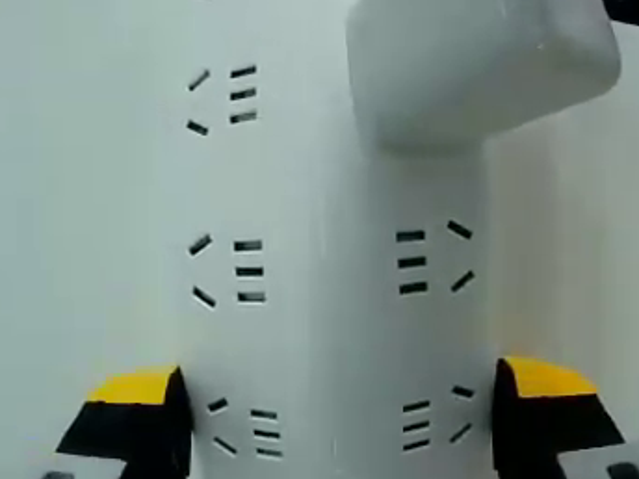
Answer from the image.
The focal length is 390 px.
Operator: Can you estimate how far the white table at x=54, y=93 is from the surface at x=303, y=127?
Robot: Approx. 119 millimetres.
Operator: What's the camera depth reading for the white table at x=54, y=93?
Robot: Approx. 130 millimetres.
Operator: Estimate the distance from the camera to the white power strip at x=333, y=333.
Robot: Approx. 95 millimetres.
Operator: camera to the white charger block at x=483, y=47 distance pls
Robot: Approx. 50 millimetres.
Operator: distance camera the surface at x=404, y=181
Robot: Approx. 95 millimetres.
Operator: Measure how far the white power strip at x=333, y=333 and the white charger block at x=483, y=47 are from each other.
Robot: Approx. 72 millimetres.
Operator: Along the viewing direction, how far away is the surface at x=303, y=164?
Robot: Approx. 94 millimetres.
